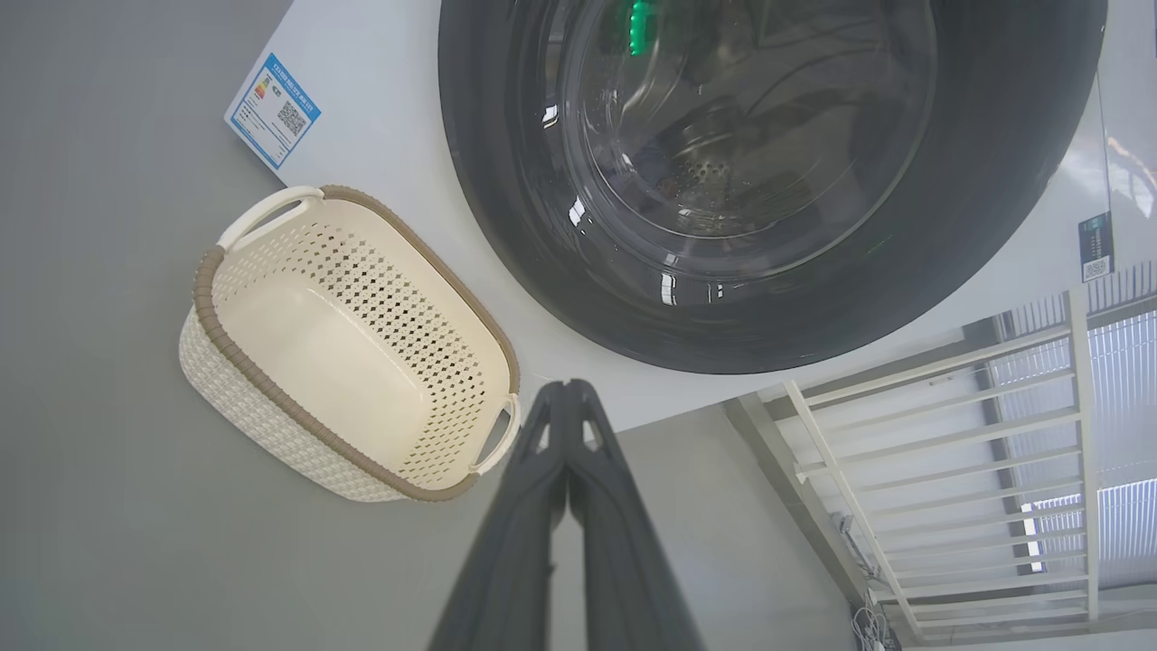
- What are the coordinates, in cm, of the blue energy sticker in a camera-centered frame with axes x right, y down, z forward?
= (-30.9, -20.5, 43.3)
